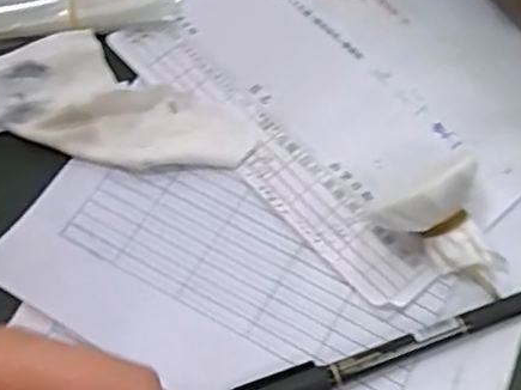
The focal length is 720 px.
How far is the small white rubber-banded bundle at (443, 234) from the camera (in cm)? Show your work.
Edges: (421, 175), (497, 298)
True span ≈ 6.2 cm
Span in pixels = √((497 - 421)² + (298 - 175)²) = 145 px
Depth = focal length × true span / span in pixels = 720 × 6.2 / 145 = 30.8 cm
